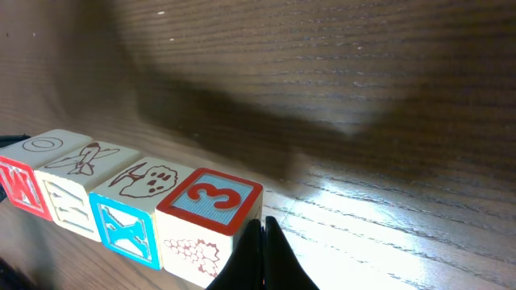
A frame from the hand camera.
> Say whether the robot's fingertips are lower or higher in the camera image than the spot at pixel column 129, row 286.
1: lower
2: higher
2
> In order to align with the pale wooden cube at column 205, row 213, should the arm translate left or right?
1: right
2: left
2
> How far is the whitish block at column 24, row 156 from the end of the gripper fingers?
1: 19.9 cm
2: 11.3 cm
2
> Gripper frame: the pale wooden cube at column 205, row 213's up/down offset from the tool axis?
up 1.2 cm
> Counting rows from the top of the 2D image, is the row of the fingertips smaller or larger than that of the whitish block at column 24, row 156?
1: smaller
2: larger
2
